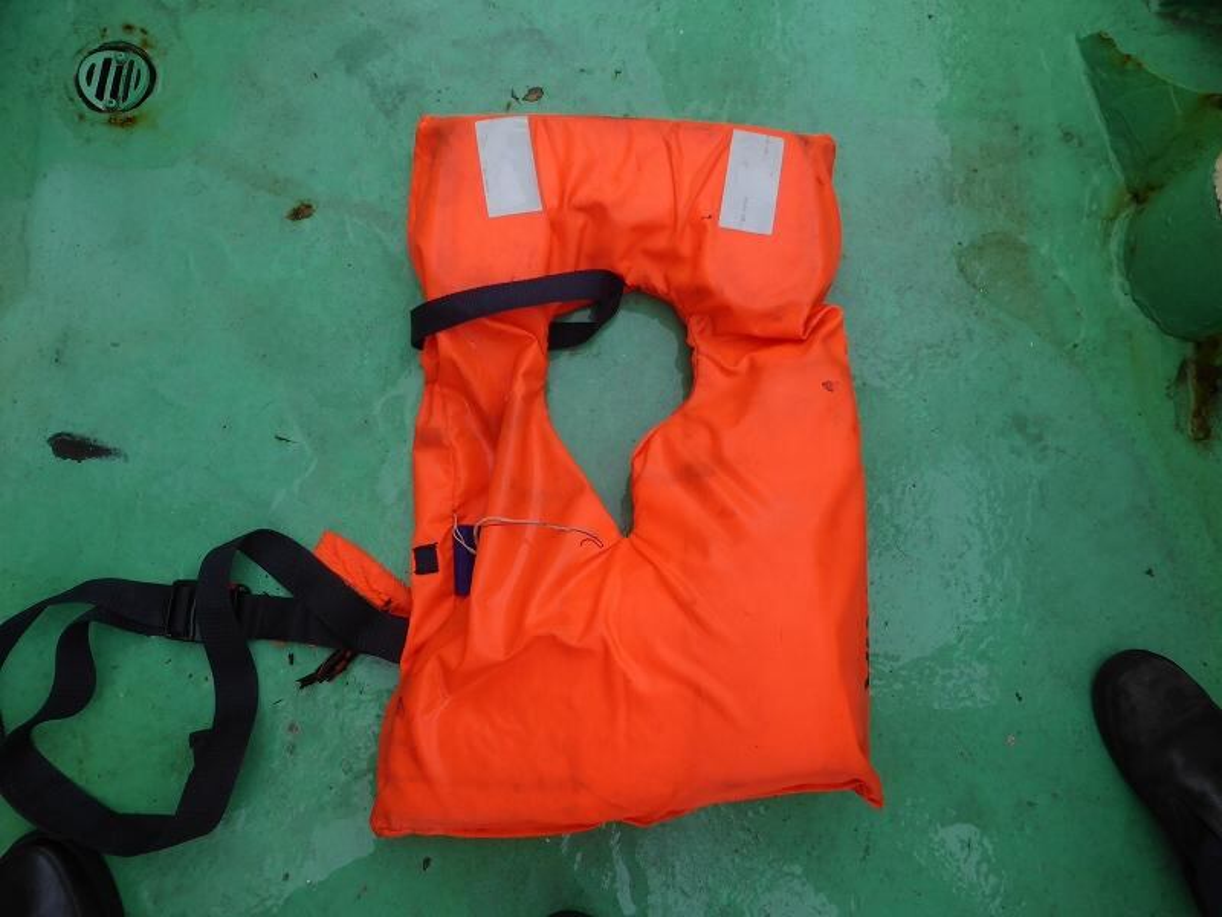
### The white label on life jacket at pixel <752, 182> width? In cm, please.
Roughly 4.8 cm.

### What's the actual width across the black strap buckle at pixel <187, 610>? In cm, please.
Roughly 5.9 cm.

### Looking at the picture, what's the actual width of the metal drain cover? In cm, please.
Roughly 7.8 cm.

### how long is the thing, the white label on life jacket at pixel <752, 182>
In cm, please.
Roughly 8.8 cm.

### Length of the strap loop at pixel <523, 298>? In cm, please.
Roughly 18.7 cm.

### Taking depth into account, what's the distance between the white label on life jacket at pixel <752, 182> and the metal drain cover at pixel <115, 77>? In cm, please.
Roughly 65.6 cm.

